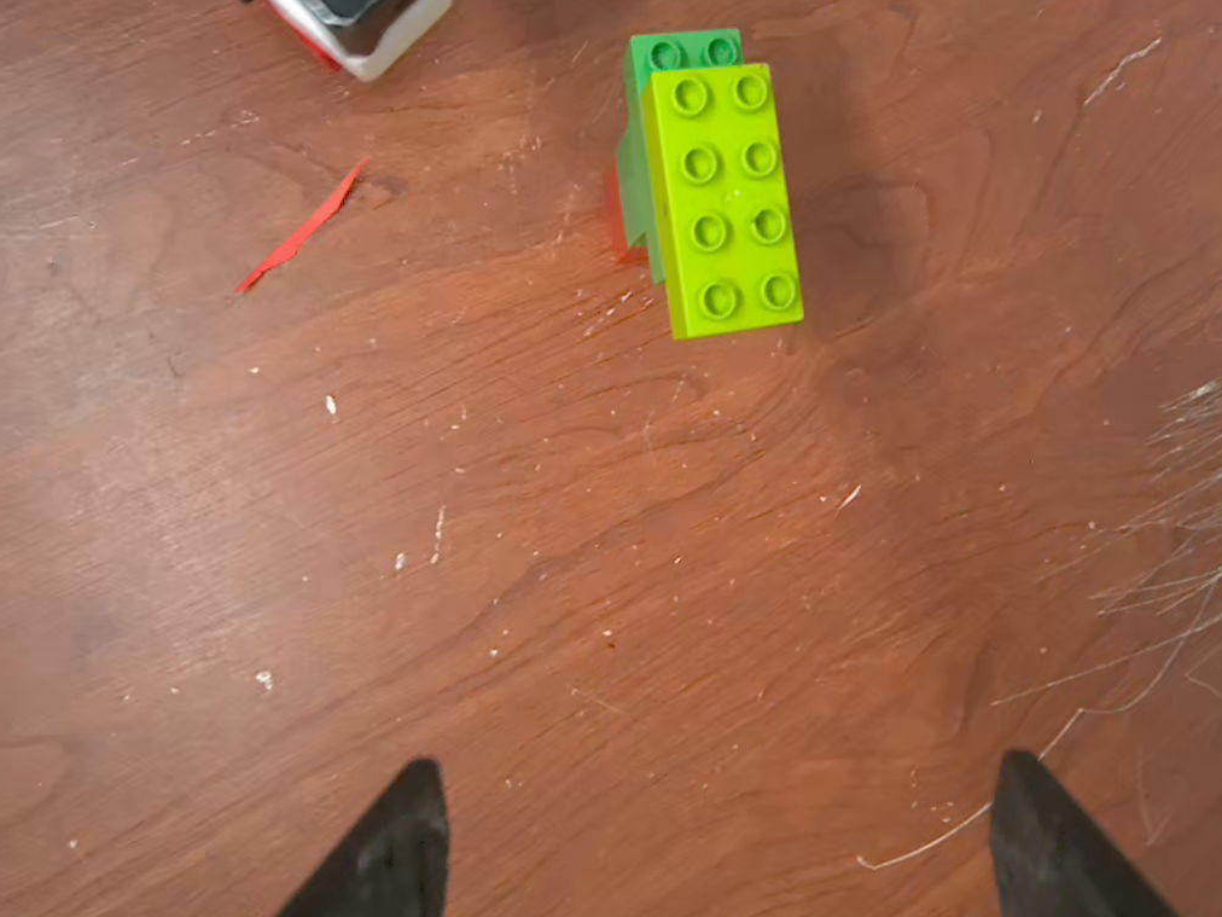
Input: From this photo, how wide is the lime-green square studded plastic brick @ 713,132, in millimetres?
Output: 34mm
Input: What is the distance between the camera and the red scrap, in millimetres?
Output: 288mm
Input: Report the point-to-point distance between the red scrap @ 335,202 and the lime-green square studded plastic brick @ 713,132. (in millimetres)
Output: 158mm
